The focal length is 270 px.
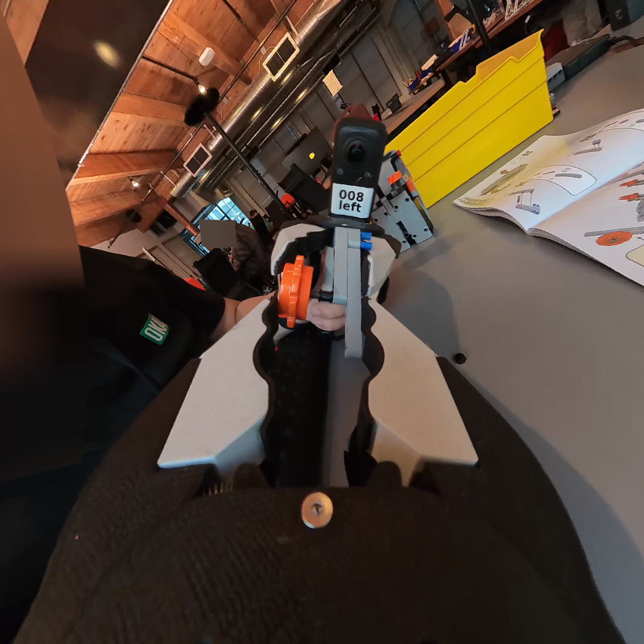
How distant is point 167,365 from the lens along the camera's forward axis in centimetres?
29.0

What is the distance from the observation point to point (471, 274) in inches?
10.13

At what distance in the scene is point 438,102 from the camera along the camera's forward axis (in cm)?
51.6

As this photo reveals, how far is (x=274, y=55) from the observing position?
4889mm

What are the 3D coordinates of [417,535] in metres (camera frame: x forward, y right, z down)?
(0.047, 0.017, 0.037)

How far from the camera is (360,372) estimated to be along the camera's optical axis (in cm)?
26.4

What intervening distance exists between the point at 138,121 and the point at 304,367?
594.6 centimetres

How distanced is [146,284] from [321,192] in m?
1.875

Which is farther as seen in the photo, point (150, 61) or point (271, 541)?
point (150, 61)

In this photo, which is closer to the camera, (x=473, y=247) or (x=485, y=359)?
(x=485, y=359)

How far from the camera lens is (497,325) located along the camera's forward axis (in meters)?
0.197

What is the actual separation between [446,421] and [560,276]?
0.622 ft

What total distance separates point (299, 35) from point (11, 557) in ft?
23.273

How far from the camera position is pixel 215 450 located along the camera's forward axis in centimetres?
6.4

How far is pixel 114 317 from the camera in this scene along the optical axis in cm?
27.8

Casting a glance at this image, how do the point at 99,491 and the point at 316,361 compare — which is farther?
the point at 316,361

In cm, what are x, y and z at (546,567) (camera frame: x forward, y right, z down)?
(4.6, 3.8, 4.2)
